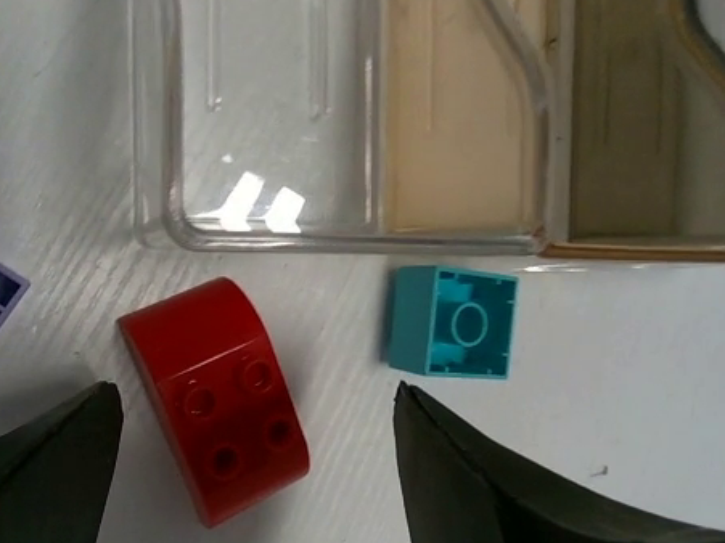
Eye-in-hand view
Would you mind estimating how wide the small red lego is?
1) 0.03 metres 2) 0.05 metres
1) 0.03 metres
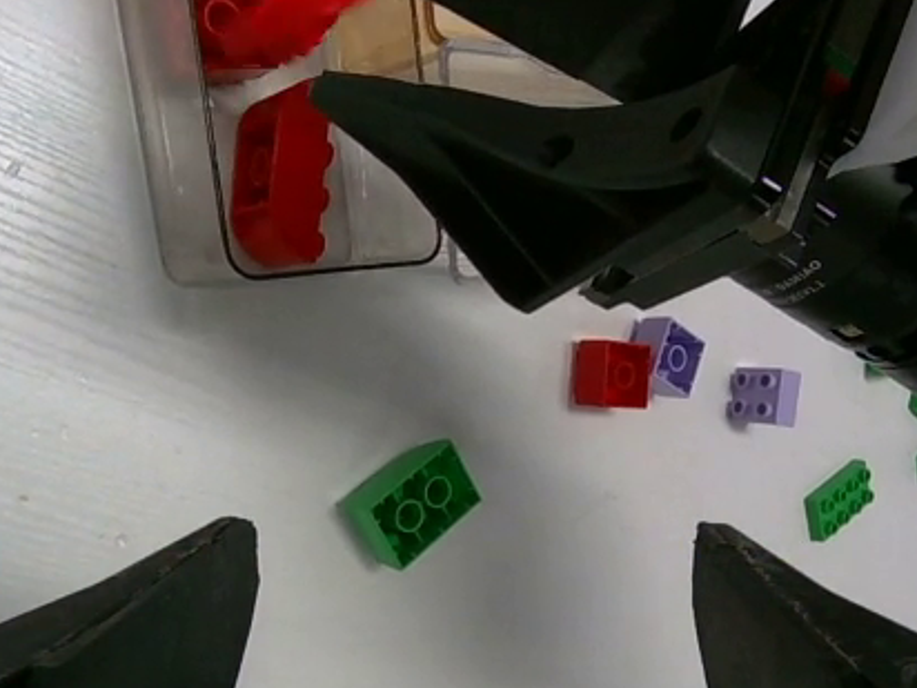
Would you mind estimating how wide the blocky green brick at [412, 502] is?
1) 0.17 metres 2) 0.05 metres 3) 0.09 metres 4) 0.32 metres
2) 0.05 metres
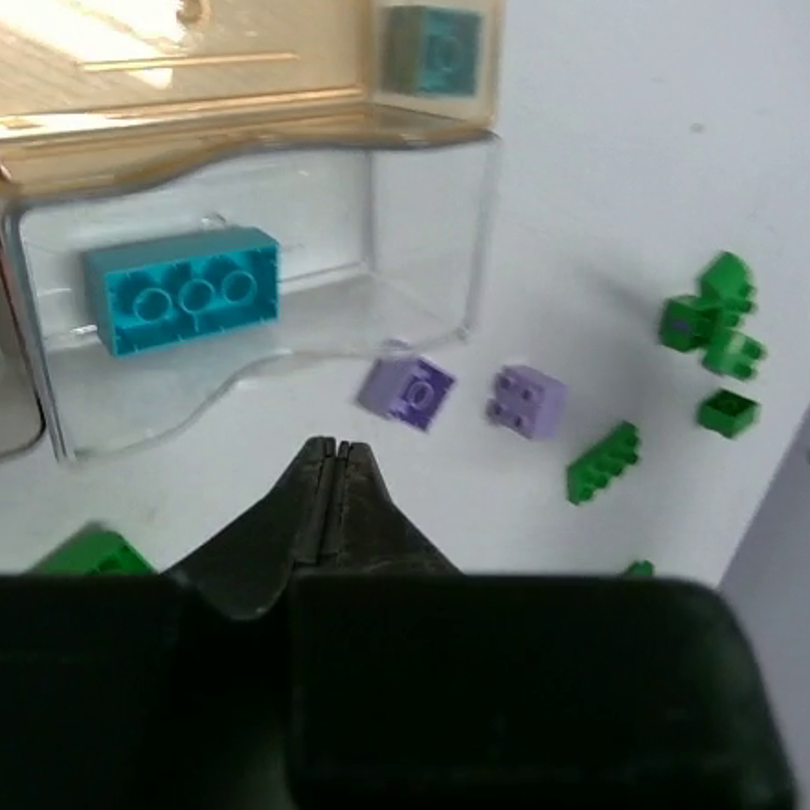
Would you mind estimating how wide the purple lego at [528, 405] is? No need to be exact.
0.04 metres
